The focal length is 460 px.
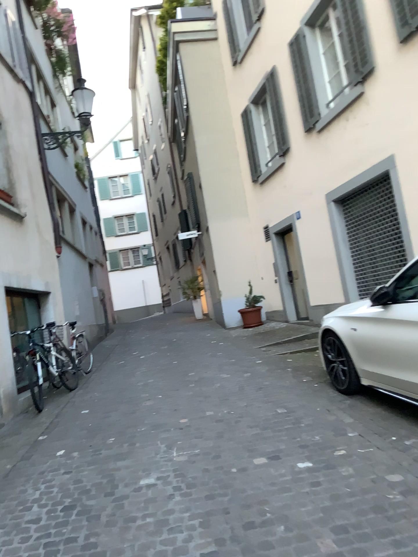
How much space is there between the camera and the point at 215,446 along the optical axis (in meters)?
3.68

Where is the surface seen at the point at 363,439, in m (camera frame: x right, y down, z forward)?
(1.15, 1.23, 3.40)

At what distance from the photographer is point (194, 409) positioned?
478cm

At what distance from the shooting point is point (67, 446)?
13.6 ft

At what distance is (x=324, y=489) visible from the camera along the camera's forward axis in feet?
9.04

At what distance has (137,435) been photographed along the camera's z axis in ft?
13.8

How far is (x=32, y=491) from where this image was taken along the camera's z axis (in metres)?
3.30

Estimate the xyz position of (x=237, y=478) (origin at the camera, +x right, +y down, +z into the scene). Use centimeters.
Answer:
(19, 136, 305)

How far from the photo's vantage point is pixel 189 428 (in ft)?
13.7

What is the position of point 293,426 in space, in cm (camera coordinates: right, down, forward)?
(72, 129, 387)

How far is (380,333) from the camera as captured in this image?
3639mm

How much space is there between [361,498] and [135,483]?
4.93 feet

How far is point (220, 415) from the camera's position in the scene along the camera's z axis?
175 inches

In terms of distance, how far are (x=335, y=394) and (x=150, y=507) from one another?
2.39 m
